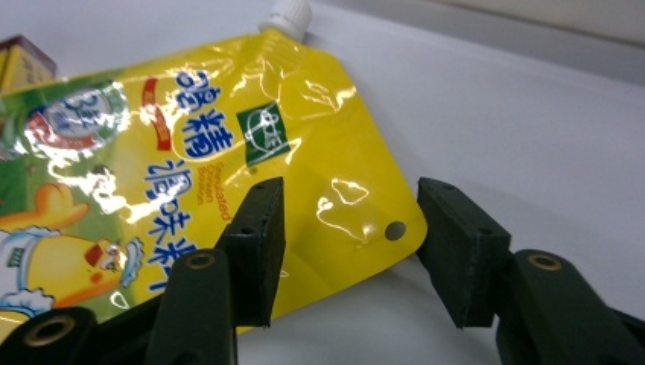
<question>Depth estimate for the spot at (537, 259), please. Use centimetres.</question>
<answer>About 6.7 centimetres from the camera.</answer>
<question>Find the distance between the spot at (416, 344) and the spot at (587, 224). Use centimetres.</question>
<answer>Roughly 7.1 centimetres in a straight line.</answer>
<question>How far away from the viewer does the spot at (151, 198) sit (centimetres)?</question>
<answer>It's about 13.7 centimetres away.</answer>
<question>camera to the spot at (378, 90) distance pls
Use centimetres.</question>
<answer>Around 15.3 centimetres.</answer>
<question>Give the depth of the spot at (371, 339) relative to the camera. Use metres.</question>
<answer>0.107 metres, roughly.</answer>
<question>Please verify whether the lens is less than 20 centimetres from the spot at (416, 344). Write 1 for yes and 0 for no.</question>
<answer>1</answer>
